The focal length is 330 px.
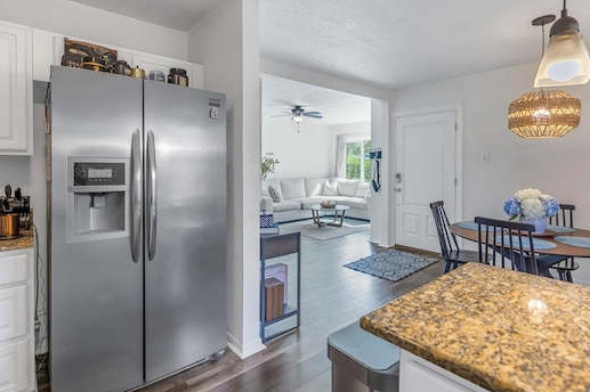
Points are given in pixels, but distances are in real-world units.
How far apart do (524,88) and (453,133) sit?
3.04 feet

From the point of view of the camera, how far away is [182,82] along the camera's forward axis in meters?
2.19

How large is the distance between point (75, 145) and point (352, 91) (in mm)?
3640

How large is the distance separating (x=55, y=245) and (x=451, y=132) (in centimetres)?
443

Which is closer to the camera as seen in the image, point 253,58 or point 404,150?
point 253,58

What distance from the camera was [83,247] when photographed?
167 centimetres

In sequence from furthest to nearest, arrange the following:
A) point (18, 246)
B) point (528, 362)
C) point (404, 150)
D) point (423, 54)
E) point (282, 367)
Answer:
point (404, 150) > point (423, 54) > point (282, 367) > point (18, 246) > point (528, 362)

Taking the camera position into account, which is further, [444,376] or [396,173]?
[396,173]

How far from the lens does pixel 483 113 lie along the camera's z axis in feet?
13.3

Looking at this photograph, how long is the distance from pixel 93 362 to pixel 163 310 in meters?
0.40

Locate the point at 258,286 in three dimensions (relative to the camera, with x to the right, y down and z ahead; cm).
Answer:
(-26, 64, 233)

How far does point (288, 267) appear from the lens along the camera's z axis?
2737 millimetres

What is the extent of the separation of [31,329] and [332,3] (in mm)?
2722

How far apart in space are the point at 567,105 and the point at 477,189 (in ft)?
6.04

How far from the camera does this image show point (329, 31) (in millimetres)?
2804

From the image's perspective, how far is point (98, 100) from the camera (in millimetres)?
1677

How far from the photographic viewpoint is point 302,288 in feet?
11.3

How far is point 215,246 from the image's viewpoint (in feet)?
6.92

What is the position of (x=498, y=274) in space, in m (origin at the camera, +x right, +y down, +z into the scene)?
(0.77, 0.29, 1.23)

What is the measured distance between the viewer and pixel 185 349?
2.03 meters

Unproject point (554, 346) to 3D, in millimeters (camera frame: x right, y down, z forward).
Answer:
(573, 333, 723)

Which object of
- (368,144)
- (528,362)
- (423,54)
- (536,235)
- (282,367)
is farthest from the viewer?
(368,144)
